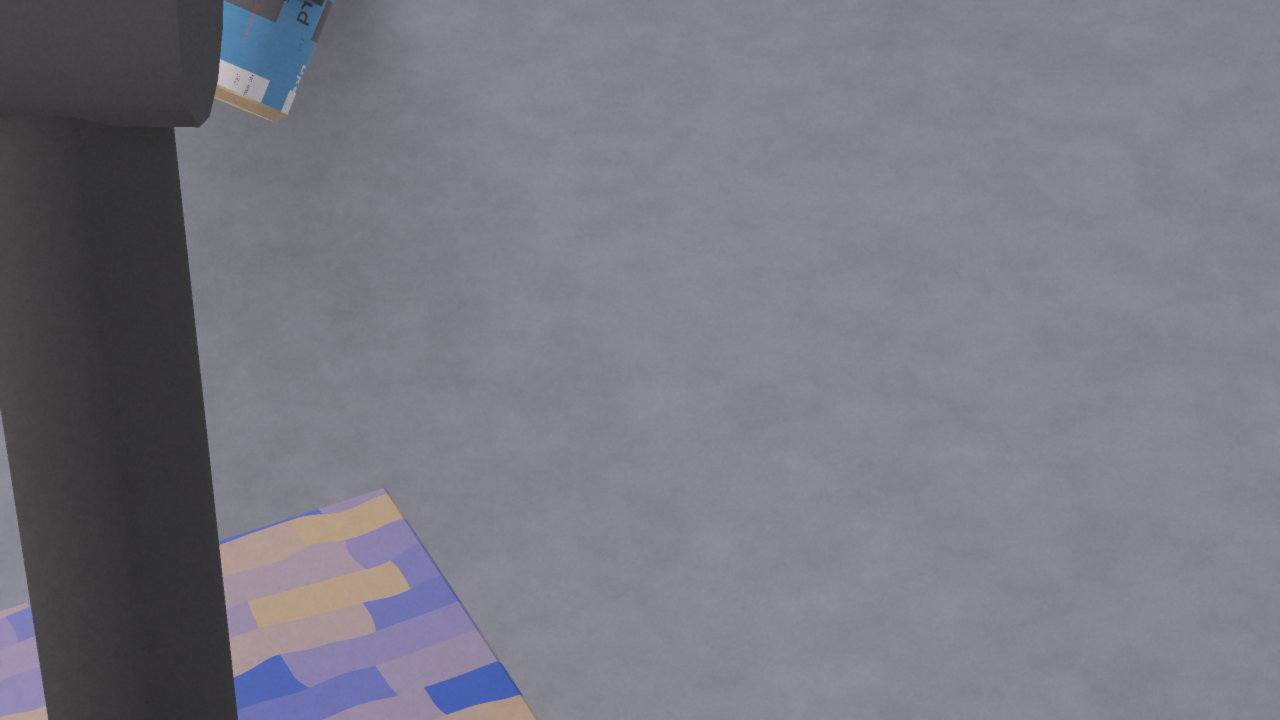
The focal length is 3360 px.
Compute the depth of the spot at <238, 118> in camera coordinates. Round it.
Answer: Estimated at 11 feet.
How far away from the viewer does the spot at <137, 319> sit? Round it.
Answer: The depth is 4 feet.
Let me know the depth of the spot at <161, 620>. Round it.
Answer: It's roughly 4 feet from the lens.
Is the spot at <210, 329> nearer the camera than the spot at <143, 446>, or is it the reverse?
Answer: the spot at <143, 446>
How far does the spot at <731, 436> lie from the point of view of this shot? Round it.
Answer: The spot at <731, 436> sits about 10 feet away.
